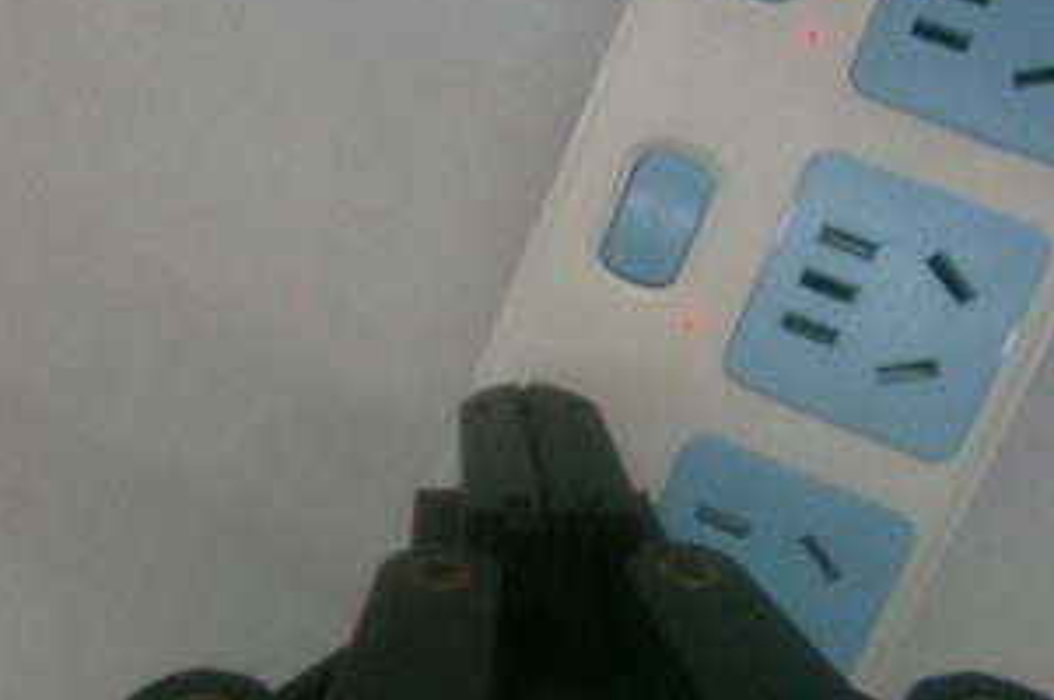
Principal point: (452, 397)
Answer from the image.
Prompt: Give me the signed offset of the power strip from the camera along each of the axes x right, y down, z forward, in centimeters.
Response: (5.6, -3.5, 10.3)

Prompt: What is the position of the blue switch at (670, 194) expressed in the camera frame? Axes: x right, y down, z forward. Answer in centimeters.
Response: (3.1, -2.9, 10.6)

